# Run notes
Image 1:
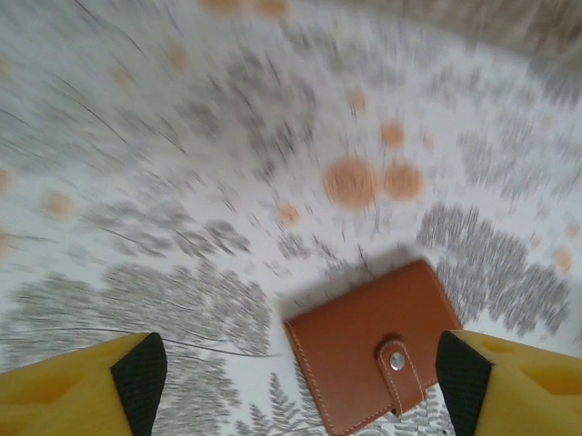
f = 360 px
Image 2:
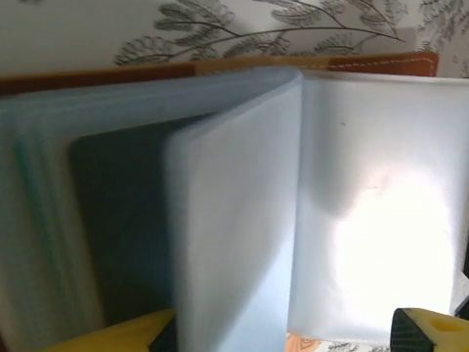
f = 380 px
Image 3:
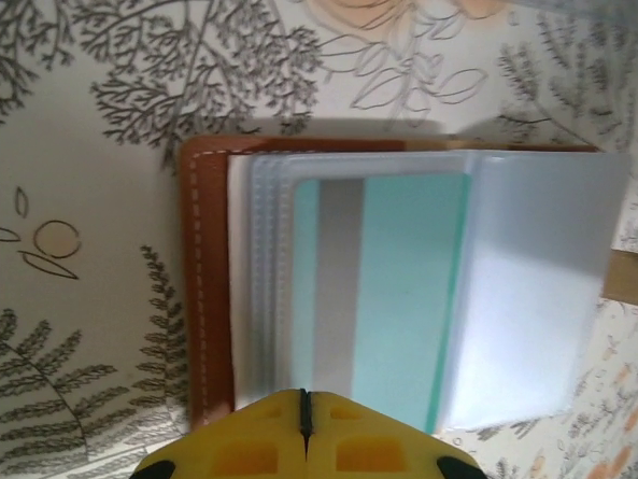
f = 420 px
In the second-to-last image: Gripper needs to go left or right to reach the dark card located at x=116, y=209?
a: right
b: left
b
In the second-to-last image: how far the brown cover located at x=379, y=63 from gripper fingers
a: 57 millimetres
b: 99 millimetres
b
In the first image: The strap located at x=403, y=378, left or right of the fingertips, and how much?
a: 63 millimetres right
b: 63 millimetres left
a
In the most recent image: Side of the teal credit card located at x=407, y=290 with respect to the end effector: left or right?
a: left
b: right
b
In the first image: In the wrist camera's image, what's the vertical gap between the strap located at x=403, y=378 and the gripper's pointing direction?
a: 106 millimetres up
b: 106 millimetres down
b
